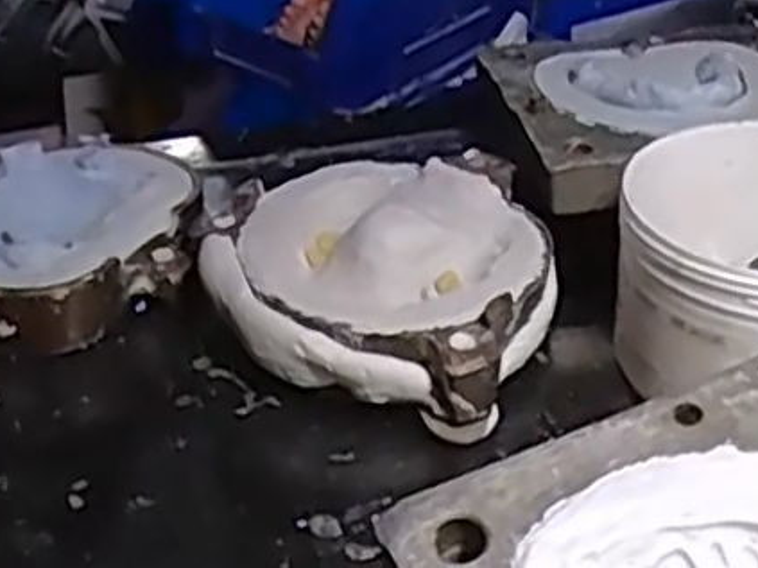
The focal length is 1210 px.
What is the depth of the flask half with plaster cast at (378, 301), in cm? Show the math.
Edges: (203, 283), (559, 283)
Physical size ≈ 11.5 cm
Size in the image = 559 − 203 = 356 px
Depth = focal length × physical size ÷ size in the image = 1210 × 11.5 ÷ 356 = 39.1 cm
